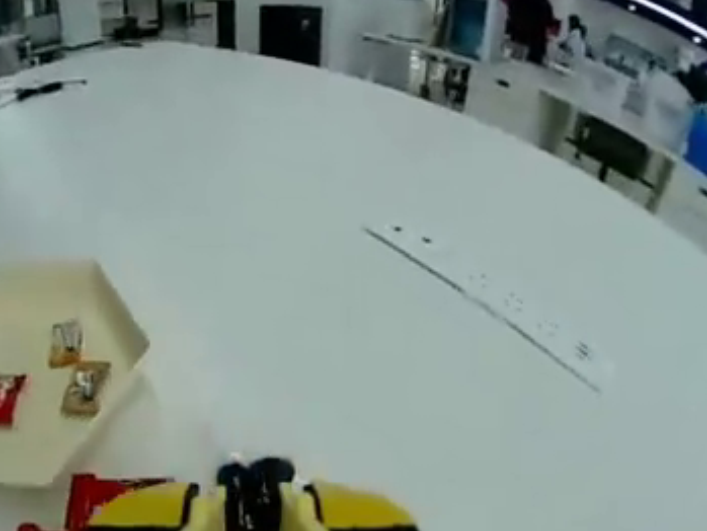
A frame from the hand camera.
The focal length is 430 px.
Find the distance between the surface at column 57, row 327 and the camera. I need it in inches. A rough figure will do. 10 in
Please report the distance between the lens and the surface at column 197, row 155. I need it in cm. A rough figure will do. 56 cm
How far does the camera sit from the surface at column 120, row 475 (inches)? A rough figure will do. 8 in
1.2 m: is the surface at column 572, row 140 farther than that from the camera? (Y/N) Y
